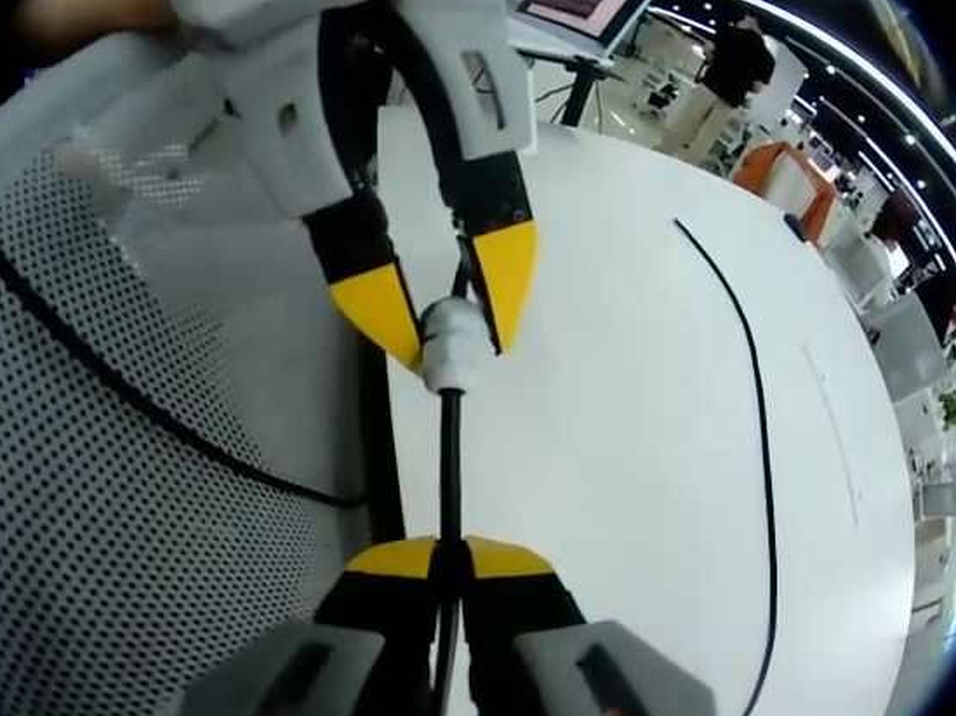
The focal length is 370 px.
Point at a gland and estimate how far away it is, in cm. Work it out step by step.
Pixel: (452, 341)
Edge pixels: (423, 344), (491, 344)
Size in pixels = 491 - 423 = 68 px
Real size ≈ 2.2 cm
Depth = focal length * real size / size in pixels = 370 * 2.2 / 68 = 12.0 cm
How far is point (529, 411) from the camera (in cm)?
23.4
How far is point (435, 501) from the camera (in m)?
0.197
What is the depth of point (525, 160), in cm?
39.3
